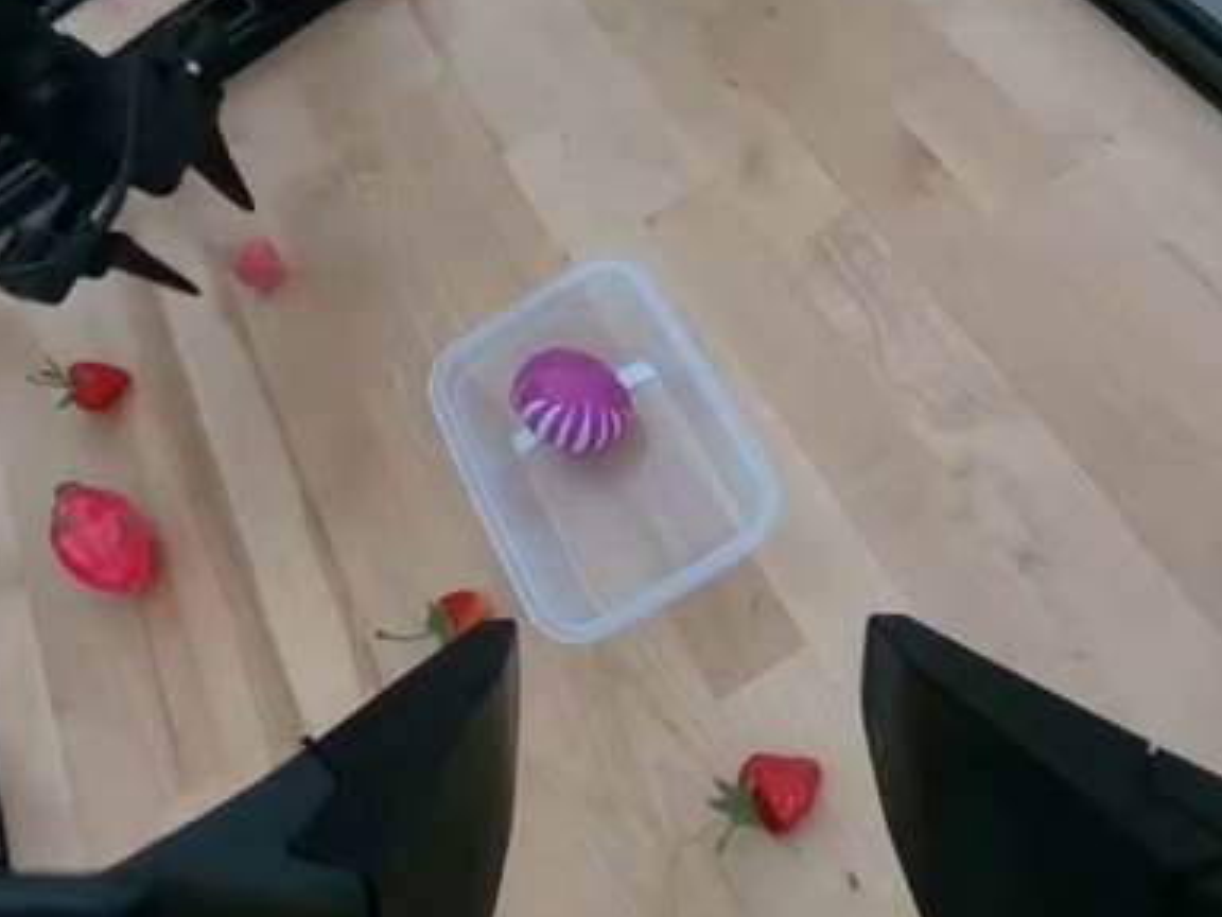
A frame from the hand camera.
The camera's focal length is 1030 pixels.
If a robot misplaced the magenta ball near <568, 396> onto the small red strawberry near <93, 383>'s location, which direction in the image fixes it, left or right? Right
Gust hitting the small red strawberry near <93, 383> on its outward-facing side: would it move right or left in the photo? Right
